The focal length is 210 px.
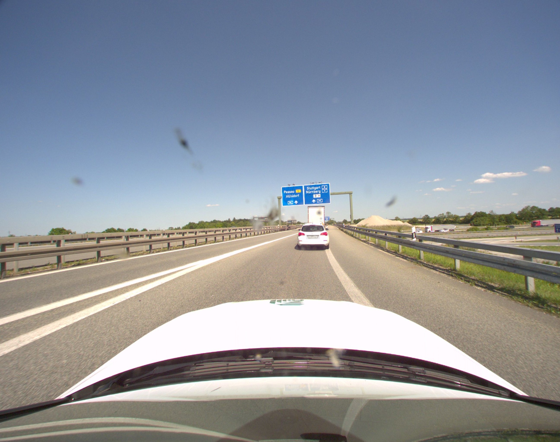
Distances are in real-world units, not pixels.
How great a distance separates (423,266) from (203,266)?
25.1ft

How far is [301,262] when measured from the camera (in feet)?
25.7

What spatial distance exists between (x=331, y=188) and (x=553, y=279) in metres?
39.2

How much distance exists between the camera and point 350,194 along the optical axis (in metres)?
41.3

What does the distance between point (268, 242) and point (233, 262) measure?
333 inches

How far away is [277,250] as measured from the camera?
36.8ft

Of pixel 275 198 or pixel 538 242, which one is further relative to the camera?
pixel 538 242

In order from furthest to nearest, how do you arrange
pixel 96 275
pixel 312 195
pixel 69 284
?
pixel 312 195 > pixel 96 275 > pixel 69 284

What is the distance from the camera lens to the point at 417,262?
25.6 feet

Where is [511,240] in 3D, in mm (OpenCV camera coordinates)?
(79853, 7314, 73445)

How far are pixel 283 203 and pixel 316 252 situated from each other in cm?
3375

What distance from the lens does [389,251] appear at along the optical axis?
35.8 ft

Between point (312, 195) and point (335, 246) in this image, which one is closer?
point (335, 246)

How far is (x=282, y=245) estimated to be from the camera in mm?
14153

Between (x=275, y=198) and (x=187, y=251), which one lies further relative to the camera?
(x=275, y=198)

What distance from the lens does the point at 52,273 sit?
6492mm

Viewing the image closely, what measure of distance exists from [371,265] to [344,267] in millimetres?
1129

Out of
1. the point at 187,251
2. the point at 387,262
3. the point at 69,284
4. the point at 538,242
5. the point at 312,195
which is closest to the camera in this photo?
the point at 69,284

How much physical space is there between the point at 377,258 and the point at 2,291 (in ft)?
36.1

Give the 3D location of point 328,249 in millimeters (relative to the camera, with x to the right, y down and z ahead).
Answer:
(2400, 1584, 11156)

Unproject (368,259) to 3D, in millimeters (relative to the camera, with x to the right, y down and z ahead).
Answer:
(3375, 1578, 8374)

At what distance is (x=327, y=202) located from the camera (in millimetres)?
42058

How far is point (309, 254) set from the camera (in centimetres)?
991
